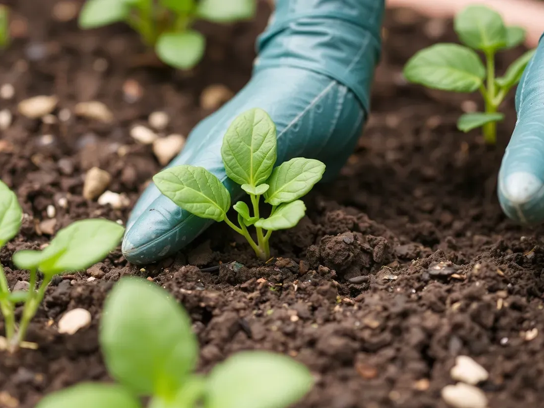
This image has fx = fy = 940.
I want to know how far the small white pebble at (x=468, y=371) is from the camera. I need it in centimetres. Depth: 34.6 centimetres.
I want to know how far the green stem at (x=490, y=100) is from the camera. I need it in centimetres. Depth: 47.7 centimetres.
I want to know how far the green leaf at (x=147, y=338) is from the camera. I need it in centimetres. Depth: 31.7 centimetres.
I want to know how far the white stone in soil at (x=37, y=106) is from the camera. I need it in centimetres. Depth: 53.0 centimetres.
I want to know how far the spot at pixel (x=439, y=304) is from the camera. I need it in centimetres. Depth: 37.2 centimetres.
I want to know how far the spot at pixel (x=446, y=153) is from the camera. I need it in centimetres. Depth: 50.2 centimetres.
